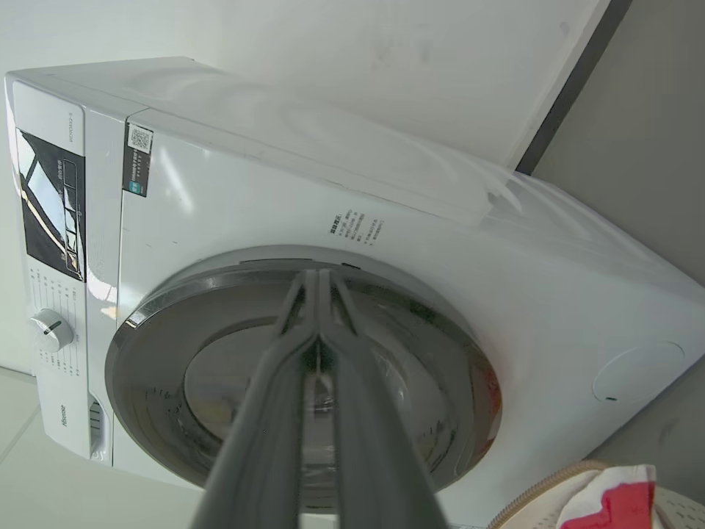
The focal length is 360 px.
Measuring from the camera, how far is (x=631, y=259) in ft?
1.58

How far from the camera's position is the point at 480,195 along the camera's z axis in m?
0.49

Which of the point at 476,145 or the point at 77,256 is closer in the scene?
the point at 77,256

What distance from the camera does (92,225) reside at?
34.6cm

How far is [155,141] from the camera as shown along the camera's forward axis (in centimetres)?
30.3

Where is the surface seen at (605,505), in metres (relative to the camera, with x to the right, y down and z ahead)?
(0.271, 0.260, 0.408)

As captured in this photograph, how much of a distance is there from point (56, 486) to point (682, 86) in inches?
70.04

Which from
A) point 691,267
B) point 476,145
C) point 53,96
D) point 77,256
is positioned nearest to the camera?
point 53,96

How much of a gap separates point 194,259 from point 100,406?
32.7cm

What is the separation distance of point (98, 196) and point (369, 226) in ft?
0.88

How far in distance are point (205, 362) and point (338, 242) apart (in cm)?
23.5

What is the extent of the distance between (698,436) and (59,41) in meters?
1.31

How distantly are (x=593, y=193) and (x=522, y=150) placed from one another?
22.3 cm

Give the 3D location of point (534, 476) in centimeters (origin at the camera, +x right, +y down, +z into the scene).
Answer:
(28.3, 33.2, 59.3)

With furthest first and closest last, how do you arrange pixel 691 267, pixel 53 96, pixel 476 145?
pixel 476 145, pixel 691 267, pixel 53 96

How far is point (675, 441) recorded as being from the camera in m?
0.50

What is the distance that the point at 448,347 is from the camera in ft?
1.23

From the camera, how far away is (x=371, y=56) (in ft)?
2.62

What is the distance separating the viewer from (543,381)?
18.84 inches

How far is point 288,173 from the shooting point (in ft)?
1.05

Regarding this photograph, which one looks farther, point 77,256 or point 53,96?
point 77,256

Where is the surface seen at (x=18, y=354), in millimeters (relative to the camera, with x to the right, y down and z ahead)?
(-1197, 326, 1162)

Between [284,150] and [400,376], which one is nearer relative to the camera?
[284,150]
